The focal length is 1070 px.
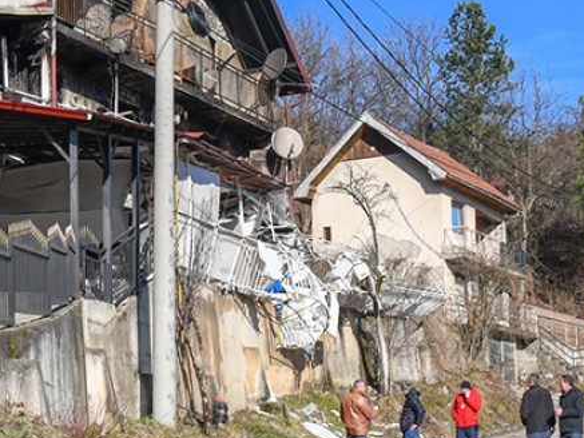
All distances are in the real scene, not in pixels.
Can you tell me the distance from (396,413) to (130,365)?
11.3 metres

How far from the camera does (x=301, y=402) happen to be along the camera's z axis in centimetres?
2290

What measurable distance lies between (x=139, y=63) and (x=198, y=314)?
9.64 meters

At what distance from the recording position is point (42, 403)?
11.9 meters

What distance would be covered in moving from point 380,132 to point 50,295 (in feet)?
97.9

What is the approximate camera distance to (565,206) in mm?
56431

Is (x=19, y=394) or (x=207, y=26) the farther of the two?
(x=207, y=26)

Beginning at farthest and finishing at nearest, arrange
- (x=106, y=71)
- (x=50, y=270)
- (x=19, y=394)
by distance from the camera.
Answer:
(x=106, y=71) → (x=50, y=270) → (x=19, y=394)

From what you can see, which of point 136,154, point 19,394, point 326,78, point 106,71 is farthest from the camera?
point 326,78

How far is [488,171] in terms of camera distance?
55676 millimetres

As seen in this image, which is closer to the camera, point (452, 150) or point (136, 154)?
point (136, 154)

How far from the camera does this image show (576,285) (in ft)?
180

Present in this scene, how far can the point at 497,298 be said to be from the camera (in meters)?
36.8

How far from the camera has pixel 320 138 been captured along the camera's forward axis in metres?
53.9

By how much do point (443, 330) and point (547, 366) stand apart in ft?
36.2

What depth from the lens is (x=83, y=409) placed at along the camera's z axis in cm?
1366

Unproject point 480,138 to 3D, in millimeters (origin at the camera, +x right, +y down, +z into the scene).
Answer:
(9303, -3919, 54136)

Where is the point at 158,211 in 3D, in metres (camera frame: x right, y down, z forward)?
(-1.71, -0.08, 13.78)

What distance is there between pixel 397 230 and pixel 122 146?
21385 millimetres

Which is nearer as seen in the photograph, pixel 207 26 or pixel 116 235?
pixel 116 235

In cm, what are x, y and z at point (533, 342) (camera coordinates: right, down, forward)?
(939, 482, 4168)

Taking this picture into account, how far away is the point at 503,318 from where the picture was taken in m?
38.6

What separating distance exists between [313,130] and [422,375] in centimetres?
2468
